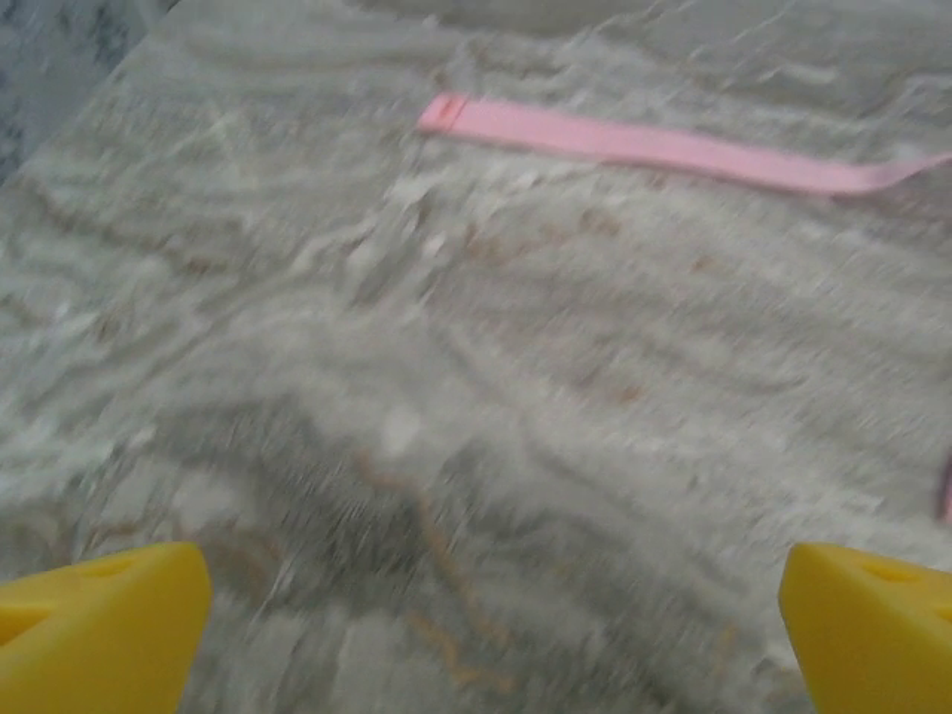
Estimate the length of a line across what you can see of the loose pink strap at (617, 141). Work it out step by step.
Actual size ≈ 20.2 cm
Edges: (420, 118), (909, 176)
Apparent size = √((909 − 420)² + (176 − 118)²) = 492 px
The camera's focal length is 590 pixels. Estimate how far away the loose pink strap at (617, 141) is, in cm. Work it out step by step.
Distance from the camera = focal length × actual size ÷ apparent size = 590 × 20.2 ÷ 492 = 24.2 cm
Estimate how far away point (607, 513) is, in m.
0.149
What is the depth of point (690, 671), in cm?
12.8
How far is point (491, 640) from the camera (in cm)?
13.2
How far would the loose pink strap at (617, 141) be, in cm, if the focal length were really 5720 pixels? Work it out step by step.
Distance from the camera = focal length × actual size ÷ apparent size = 5720 × 20.2 ÷ 492 = 234.8 cm
